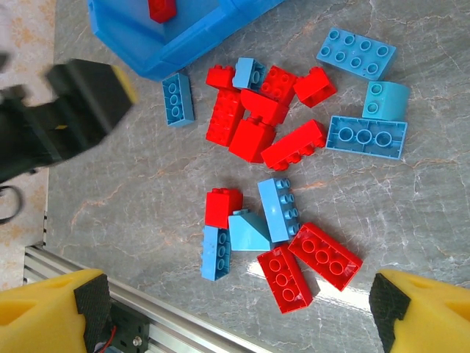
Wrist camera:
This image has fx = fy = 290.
Q: Length of the red lego located at 312,245? Answer in cm. No need to be exact.
A: 6
Q: Estimate the physical length of the light blue brick located at 281,212 from the picture. Answer in cm. No need to be exact.
A: 6
Q: In this image, is the outer blue brick located at 368,58 narrower than 1 cm? (Y/N)
A: N
